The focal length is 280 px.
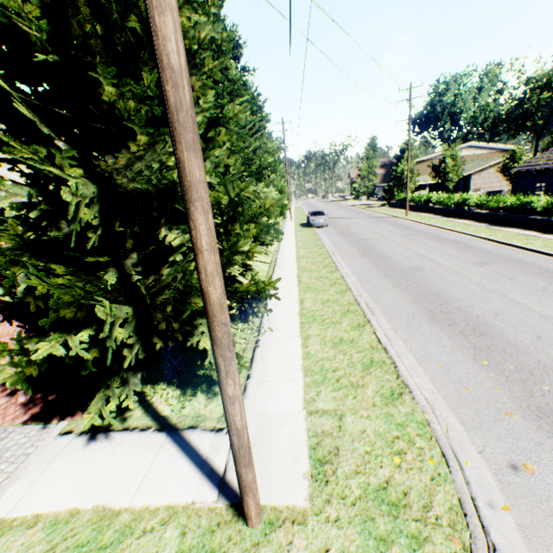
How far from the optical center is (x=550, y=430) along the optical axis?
4.11 m

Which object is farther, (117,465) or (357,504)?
(117,465)

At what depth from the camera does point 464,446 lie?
401cm

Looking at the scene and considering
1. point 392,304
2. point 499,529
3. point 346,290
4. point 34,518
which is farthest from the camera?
point 346,290

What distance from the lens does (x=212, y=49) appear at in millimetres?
8281

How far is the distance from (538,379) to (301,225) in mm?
25958

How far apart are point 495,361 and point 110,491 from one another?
718cm

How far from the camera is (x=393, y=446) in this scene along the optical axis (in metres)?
4.02

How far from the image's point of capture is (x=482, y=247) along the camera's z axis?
14320mm

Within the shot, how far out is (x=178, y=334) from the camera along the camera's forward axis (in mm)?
4508

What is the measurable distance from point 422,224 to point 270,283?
909 inches

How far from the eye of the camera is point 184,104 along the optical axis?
1984 mm

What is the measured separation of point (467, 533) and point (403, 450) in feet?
3.42

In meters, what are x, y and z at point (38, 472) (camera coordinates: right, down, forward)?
(-3.64, 2.99, 4.22)

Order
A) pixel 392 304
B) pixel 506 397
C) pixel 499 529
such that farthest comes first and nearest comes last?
1. pixel 392 304
2. pixel 506 397
3. pixel 499 529

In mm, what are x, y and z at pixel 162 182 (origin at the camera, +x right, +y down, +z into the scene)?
(-1371, -1122, 3311)

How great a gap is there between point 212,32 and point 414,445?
7.33 metres

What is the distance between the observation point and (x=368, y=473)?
3.67m

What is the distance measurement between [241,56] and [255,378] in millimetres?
15223

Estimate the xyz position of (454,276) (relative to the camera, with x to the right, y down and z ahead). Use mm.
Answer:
(6917, -17, 10719)

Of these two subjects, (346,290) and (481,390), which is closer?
(481,390)

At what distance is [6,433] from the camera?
5.19m

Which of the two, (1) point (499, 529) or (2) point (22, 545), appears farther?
(2) point (22, 545)
